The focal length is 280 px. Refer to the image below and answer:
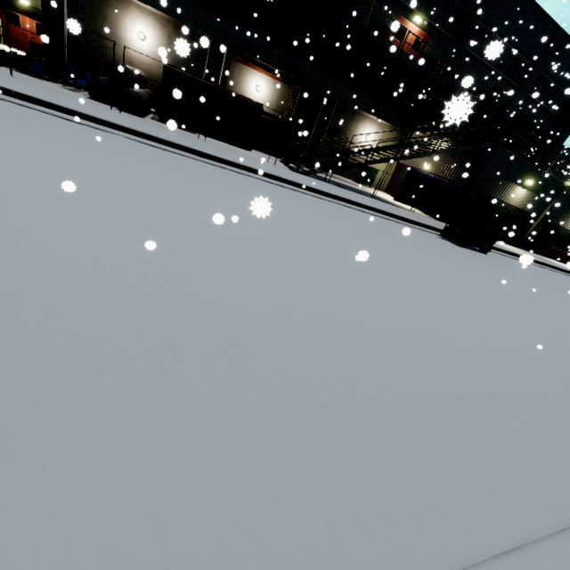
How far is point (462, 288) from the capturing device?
734 centimetres

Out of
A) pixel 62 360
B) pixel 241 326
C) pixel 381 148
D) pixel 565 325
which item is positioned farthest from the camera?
pixel 381 148

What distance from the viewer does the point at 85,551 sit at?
1279mm

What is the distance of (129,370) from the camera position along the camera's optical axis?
2113mm

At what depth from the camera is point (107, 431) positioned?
5.63 feet

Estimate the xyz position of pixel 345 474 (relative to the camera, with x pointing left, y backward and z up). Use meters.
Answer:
(-0.42, -2.00, -1.33)

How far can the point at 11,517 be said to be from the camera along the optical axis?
50.8 inches

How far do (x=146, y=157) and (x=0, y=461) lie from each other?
7880 mm

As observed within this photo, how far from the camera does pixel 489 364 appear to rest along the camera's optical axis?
4.19 meters

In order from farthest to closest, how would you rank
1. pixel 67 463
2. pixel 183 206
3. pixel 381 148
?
pixel 381 148, pixel 183 206, pixel 67 463

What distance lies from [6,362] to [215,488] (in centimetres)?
159

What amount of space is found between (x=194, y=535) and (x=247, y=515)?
29 centimetres

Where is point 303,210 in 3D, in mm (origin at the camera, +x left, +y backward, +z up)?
(-552, -8617, 2249)

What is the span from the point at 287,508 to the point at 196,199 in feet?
18.5

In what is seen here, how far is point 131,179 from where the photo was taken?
18.7ft

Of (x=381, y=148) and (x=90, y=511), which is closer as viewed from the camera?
(x=90, y=511)

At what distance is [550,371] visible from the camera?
4.75 metres

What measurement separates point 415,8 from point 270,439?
1065 inches

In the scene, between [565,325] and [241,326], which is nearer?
[241,326]

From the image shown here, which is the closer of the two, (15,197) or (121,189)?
(15,197)

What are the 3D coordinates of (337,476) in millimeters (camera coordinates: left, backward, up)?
(-366, -1970, -1320)

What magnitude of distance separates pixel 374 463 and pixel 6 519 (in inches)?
83.9

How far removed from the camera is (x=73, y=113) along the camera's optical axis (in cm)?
836
